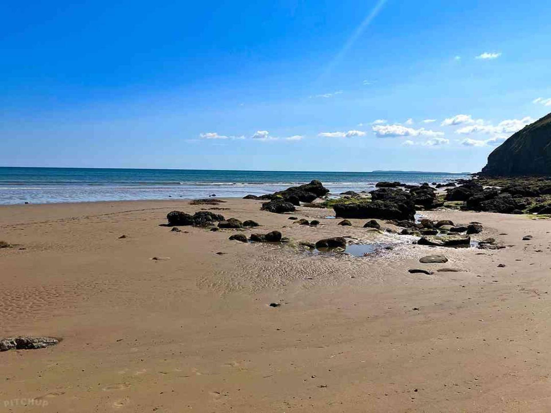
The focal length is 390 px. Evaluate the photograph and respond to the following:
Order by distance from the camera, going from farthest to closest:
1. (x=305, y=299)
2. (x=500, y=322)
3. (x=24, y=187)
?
(x=24, y=187), (x=305, y=299), (x=500, y=322)

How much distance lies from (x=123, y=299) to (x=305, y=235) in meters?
9.46

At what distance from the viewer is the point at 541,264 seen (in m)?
10.8

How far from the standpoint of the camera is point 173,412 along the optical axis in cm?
407

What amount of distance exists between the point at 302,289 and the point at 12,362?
5575mm

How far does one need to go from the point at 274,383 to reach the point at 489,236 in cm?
1467

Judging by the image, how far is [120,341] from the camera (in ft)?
19.7

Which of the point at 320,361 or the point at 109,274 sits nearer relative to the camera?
the point at 320,361

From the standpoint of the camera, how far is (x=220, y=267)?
1090cm

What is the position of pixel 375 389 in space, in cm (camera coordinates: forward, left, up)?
(450, -115, -209)

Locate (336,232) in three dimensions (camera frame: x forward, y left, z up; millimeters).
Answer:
(17234, -2677, -1153)

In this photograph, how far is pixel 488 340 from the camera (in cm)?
585

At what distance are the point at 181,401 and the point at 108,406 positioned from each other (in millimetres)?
757

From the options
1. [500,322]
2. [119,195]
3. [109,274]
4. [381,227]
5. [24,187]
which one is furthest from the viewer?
[24,187]

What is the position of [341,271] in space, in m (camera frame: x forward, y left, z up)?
(10.64, -1.80, -1.75)

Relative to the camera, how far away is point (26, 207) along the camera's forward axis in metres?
26.0

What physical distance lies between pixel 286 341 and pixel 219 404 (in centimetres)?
190

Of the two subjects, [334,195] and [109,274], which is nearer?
[109,274]

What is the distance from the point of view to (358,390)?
4.47 metres

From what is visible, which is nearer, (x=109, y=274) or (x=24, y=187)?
(x=109, y=274)

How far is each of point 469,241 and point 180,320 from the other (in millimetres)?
11738

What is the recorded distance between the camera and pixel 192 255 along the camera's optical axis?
484 inches

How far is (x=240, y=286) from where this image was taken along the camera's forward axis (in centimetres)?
918
